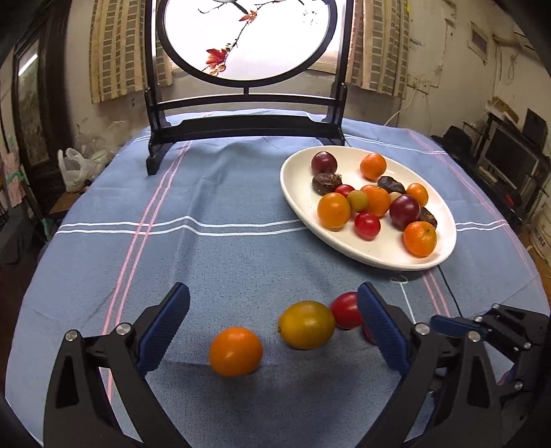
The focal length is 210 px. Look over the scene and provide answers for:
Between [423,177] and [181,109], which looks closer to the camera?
[423,177]

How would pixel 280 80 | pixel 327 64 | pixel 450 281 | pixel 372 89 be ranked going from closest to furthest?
1. pixel 450 281
2. pixel 280 80
3. pixel 372 89
4. pixel 327 64

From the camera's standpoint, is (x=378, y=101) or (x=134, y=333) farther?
(x=378, y=101)

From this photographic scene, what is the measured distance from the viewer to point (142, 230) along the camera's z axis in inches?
8.58

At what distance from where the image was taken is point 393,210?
230mm

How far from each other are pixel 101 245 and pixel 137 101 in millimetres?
1081

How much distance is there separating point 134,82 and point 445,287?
1.190 m

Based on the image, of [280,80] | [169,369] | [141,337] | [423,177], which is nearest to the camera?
[141,337]

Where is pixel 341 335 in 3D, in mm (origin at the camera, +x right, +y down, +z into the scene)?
(57, 90, 153)

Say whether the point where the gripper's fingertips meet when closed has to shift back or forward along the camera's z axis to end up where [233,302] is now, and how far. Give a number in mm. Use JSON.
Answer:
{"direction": "forward", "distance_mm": 40}

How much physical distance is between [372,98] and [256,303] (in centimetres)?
119.7

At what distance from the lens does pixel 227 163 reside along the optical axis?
0.324 meters

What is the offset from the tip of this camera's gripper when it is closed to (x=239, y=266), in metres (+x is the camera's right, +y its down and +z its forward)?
(-0.032, 0.003, 0.066)

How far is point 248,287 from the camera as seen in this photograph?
181 mm

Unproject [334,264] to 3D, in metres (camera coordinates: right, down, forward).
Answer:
(0.061, 0.038, 0.201)

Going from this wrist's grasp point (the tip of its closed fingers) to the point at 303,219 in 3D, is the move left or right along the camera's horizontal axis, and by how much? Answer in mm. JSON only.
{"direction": "right", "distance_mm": 29}

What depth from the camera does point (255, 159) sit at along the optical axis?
35.3 cm

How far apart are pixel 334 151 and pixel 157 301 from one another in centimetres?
33.4

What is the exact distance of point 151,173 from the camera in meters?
0.316

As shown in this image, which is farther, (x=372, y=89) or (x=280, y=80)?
(x=372, y=89)

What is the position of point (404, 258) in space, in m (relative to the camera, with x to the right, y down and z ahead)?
(0.148, 0.036, 0.202)

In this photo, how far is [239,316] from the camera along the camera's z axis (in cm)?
16.2

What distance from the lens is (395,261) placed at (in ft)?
0.660

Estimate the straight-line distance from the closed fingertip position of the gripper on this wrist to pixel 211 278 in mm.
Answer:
80

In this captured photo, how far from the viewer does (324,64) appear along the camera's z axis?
0.799 metres

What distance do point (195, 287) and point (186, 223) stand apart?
0.252 feet
